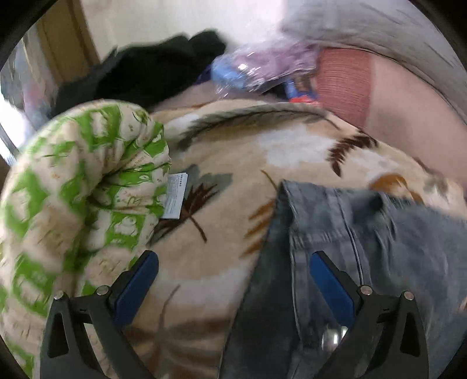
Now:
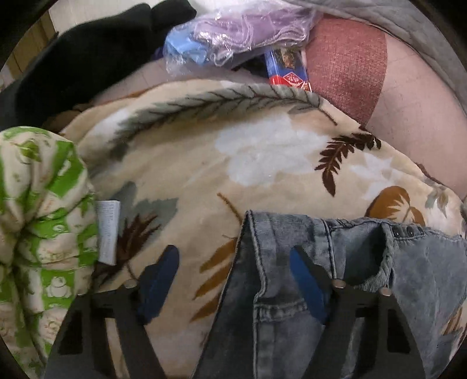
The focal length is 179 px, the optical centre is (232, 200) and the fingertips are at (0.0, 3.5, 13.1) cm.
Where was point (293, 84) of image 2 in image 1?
[306, 103]
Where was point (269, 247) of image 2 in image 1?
[298, 198]
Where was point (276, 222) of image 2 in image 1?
[301, 186]
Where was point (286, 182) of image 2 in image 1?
[306, 167]
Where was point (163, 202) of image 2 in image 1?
[222, 175]
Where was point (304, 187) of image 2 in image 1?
[319, 170]
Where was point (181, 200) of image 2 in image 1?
[235, 175]
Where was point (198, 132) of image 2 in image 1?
[245, 133]
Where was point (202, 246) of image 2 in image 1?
[250, 203]
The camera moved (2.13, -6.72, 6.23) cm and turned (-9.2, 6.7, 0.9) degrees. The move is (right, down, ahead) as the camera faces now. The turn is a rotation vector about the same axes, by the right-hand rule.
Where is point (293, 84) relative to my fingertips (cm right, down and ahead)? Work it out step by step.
Match in image 1: (306, 103)
Lens distortion: noticeable, but triangulation still works here
Without the rotation = (306, 103) rotated by (9.2, -6.7, -0.9) degrees = (287, 66)
Parallax in y = 66 - 84 = -18 px
Pixels from centre = 66 - 200 = -134 px
Depth = (focal length × move down - pixels from centre × move ahead) / parallax = (179 × (-6.72) - (-134) × 6.23) / (-18) = (-1202.88 - (-834.82)) / (-18) = -368.06 / (-18) = 20.4 cm
Right of the camera ≈ 8.6 cm
Down from the camera ≈ -16.6 cm
Offset = (right, down, depth) - fingertips = (8.6, -16.6, 20.4) - (0.0, 3.5, 13.1) = (8.6, -20.1, 7.3) cm
Is that point where the fingertips would close? no
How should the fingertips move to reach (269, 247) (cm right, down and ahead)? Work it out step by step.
Match in image 1: (298, 198)
Lens distortion: small
Without the rotation = (298, 198) rotated by (9.2, -6.7, -0.9) degrees = (276, 169)
Parallax in y = 169 - 247 = -78 px
Pixels from centre = 169 - 200 = -31 px
Depth = (focal length × move down - pixels from centre × move ahead) / parallax = (179 × (-6.72) - (-31) × 6.23) / (-78) = (-1202.88 - (-193.13)) / (-78) = -1009.75 / (-78) = 12.9 cm
Right of the camera = (x - centre x) × depth / focal length = (269 - 232) × 12.9 / 179 = 2.7 cm
Down from the camera = (y - centre y) × depth / focal length = (247 - 200) × 12.9 / 179 = 3.4 cm
Offset = (right, down, depth) - fingertips = (2.7, 3.4, 12.9) - (0.0, 3.5, 13.1) = (2.7, -0.1, -0.2) cm
Is that point where the fingertips would close? maybe
